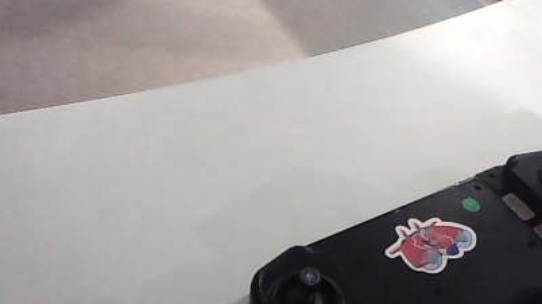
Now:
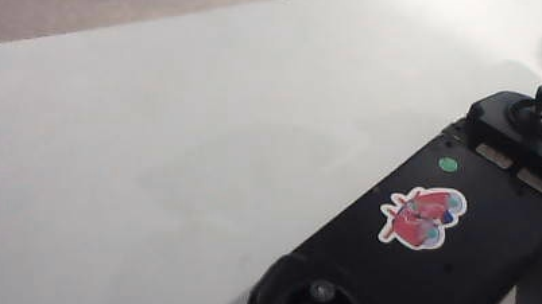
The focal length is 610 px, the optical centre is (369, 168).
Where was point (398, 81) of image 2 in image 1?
[420, 133]
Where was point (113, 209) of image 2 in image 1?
[160, 257]
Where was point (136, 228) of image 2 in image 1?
[181, 274]
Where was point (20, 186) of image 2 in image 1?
[78, 236]
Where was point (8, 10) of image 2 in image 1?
[53, 57]
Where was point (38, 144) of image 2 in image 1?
[93, 197]
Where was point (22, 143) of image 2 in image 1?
[79, 196]
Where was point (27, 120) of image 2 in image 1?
[84, 175]
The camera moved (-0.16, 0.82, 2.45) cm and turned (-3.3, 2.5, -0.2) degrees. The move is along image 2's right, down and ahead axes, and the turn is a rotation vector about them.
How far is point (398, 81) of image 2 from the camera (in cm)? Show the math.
In image 1: (420, 133)
Lens distortion: small
With the camera's turn undone = (420, 133) rotated by (3.3, -2.5, 0.2) degrees = (394, 98)
Parallax in y = 98 - 81 = 17 px
Pixels from centre = 98 - 168 = -70 px
Depth = (focal length * move down - pixels from centre * move ahead) / parallax = (610 * 0.82 - (-70) * 2.45) / 17 = (500.2 - (-171.5)) / 17 = 671.7 / 17 = 39.5 cm
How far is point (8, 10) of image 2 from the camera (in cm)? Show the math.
In image 1: (53, 57)
Lens distortion: small
With the camera's turn undone = (53, 57) rotated by (3.3, -2.5, 0.2) degrees = (15, 16)
Parallax in x = 15 - 8 = 7 px, too small to triangulate
Depth by eye ≈ 128.9 cm
